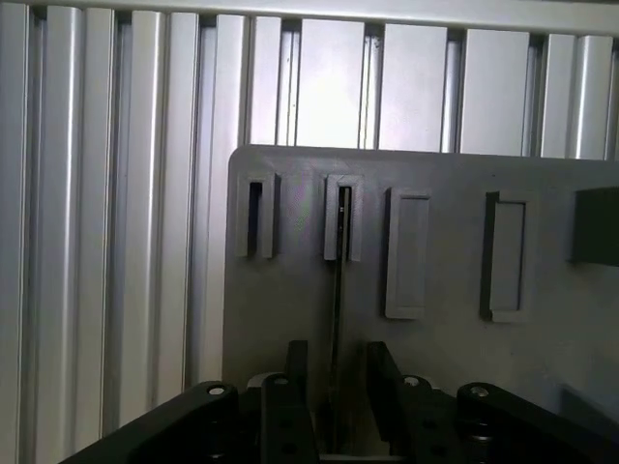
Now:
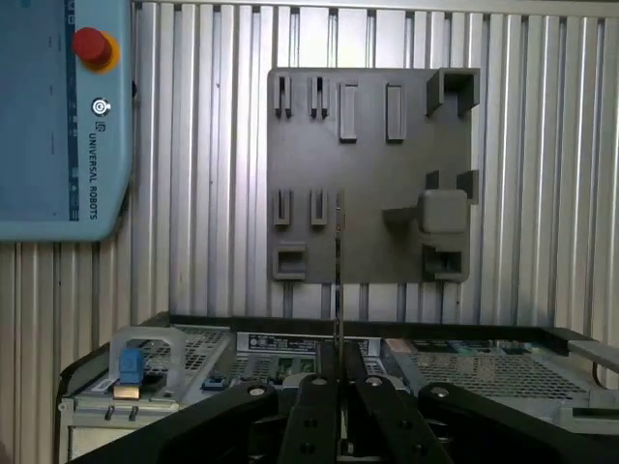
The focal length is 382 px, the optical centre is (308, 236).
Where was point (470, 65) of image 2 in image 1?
out of view
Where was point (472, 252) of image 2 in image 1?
out of view
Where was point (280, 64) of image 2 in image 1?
[256, 135]
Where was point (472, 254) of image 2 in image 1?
out of view
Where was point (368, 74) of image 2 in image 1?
[452, 170]
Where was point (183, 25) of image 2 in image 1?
[49, 49]
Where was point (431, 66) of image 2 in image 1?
[580, 149]
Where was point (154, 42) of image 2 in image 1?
out of view
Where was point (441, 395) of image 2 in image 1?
on the gripper
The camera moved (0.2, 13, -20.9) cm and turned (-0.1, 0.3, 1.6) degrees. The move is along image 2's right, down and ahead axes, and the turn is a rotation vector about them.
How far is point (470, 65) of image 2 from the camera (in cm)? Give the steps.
Match in image 1: out of view, so can't triangulate
Depth by eye ≈ 39.2 cm
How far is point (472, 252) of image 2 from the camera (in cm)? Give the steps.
Match in image 1: out of view, so can't triangulate
Depth by eye ≈ 39.7 cm
